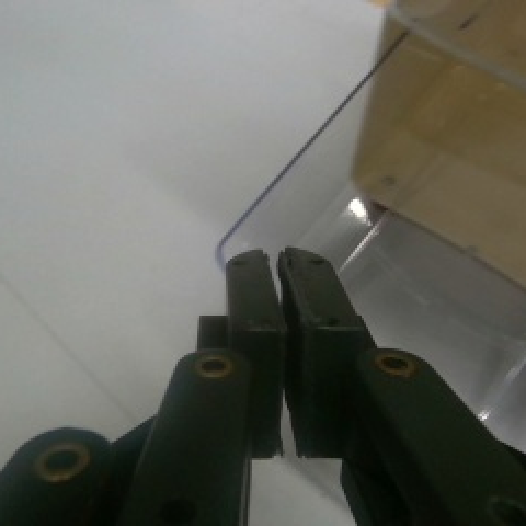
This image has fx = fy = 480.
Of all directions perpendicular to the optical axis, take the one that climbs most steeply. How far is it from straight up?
59 deg
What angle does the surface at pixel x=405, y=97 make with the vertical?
2 deg
